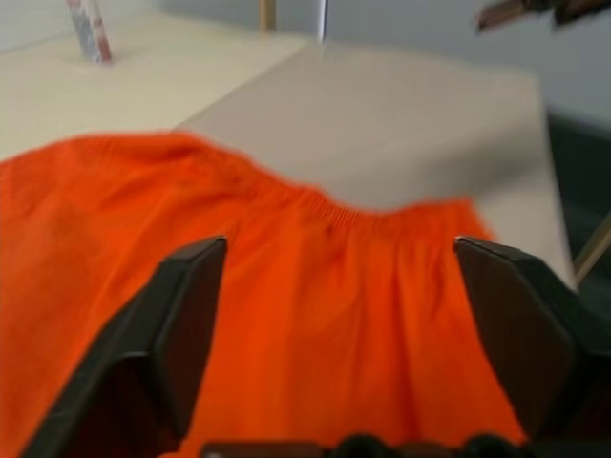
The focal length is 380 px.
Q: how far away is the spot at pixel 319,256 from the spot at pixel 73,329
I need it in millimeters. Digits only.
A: 143
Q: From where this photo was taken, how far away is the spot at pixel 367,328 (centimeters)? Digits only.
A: 20.0
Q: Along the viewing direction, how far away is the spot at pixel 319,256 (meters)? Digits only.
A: 0.232
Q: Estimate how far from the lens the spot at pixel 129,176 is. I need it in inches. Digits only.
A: 11.5
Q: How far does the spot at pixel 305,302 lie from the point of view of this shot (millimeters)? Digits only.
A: 205
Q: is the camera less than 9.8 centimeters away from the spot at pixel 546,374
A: Yes
